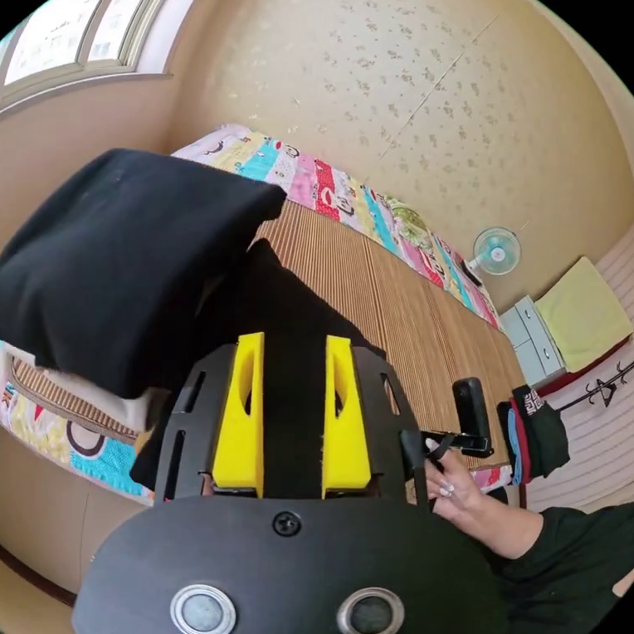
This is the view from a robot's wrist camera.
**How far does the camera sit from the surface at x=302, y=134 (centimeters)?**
135.3 centimeters

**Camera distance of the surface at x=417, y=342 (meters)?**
0.780 meters

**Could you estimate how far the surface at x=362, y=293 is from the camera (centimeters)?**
76.0 centimeters

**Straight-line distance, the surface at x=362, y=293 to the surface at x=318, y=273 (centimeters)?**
16.4 centimeters

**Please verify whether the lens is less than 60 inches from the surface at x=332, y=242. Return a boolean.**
true

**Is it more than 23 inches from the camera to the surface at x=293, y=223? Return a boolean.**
true

